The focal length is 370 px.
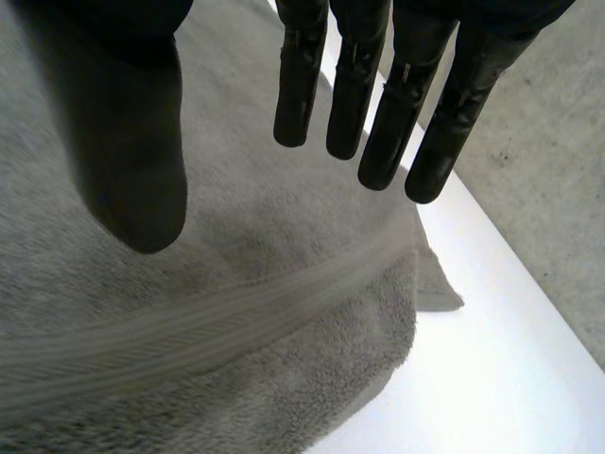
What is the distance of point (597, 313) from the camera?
54.4 centimetres

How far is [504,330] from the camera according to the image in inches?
16.30

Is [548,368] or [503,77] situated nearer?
[548,368]

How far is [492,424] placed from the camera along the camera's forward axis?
0.297m

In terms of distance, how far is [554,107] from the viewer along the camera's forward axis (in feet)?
1.806

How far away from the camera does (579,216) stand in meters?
0.545

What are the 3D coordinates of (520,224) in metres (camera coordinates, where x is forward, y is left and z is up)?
(0.598, -0.357, -0.001)

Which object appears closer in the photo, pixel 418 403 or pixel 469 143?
pixel 418 403

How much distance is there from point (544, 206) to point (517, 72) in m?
0.214

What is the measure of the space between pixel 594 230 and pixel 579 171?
0.288ft

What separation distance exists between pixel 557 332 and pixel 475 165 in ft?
0.928

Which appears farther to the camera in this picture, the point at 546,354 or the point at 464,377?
the point at 546,354

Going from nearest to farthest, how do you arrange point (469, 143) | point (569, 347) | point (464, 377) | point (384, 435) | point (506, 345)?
point (384, 435) → point (464, 377) → point (506, 345) → point (569, 347) → point (469, 143)

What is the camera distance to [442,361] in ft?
1.006

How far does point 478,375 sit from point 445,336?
43 mm

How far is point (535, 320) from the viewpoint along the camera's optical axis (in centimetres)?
49.4

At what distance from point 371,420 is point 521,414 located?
0.193 meters

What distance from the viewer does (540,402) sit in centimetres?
36.7

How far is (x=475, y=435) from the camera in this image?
27.6 cm

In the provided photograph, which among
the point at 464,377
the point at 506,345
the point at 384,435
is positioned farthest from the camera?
the point at 506,345

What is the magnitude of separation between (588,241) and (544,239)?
5.4cm

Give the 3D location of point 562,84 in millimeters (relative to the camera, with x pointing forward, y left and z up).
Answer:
(541, -387, 204)

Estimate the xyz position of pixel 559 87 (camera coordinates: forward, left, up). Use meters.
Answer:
(0.544, -0.384, 0.201)
